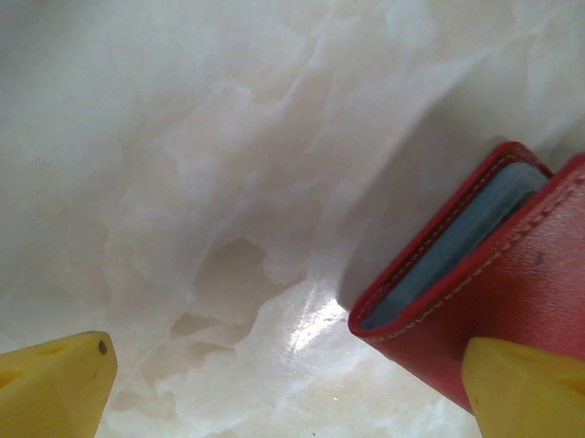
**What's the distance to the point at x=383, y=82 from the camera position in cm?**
around 9.9 centimetres

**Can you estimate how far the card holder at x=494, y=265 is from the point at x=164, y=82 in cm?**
around 9.4 centimetres

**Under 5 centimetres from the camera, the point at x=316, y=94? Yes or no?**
no

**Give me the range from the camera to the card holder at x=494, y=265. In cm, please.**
around 8.3 centimetres

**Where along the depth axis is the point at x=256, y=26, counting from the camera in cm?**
around 9.3 centimetres

